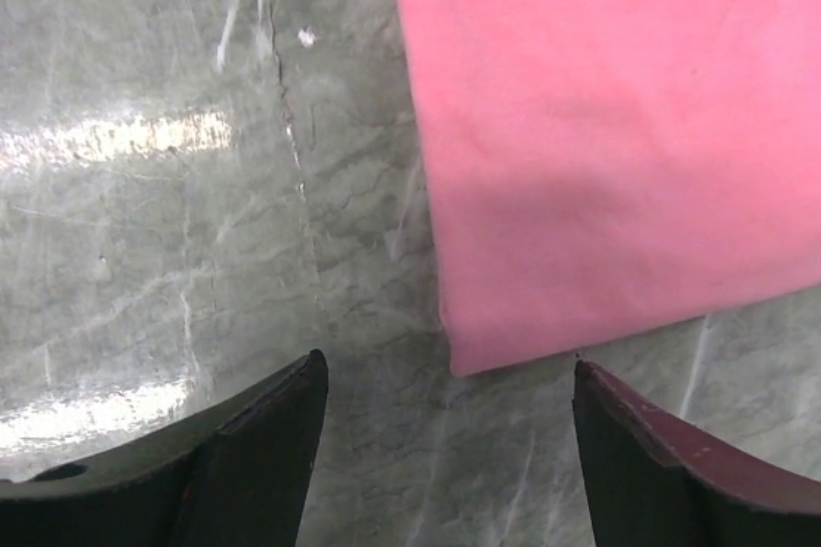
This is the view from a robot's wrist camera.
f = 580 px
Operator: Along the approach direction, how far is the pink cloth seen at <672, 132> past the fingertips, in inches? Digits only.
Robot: 2.8
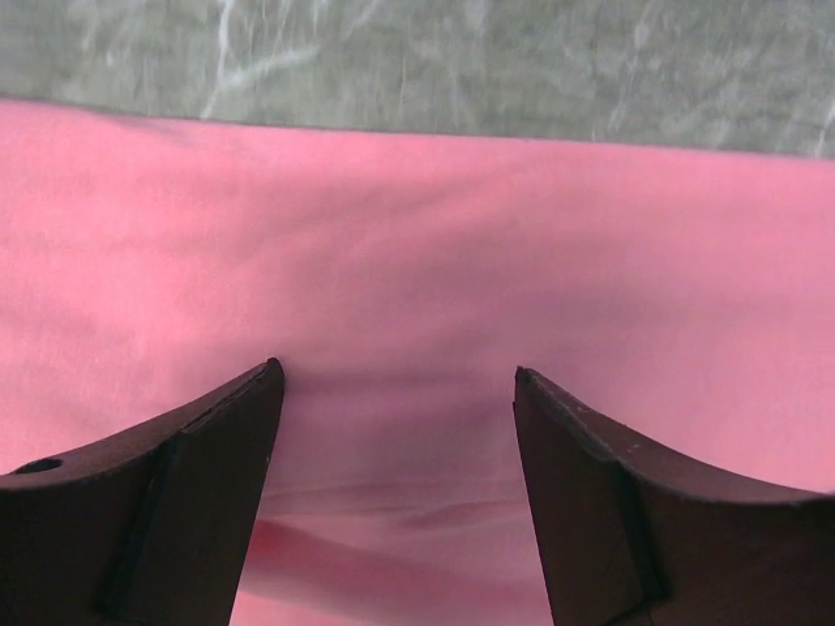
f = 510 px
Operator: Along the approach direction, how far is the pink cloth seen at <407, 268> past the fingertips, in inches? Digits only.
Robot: 1.1
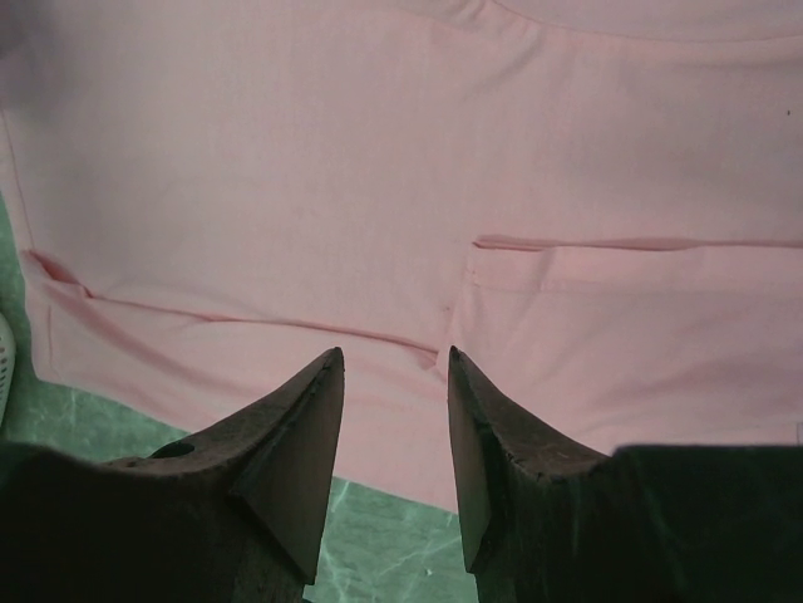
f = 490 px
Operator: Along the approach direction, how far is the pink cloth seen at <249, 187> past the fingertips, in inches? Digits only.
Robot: 6.9
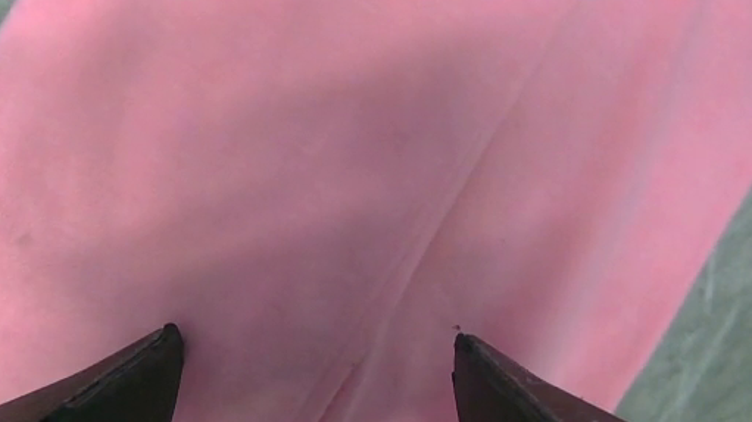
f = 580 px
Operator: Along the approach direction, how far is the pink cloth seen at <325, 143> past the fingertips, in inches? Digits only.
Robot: 1.9
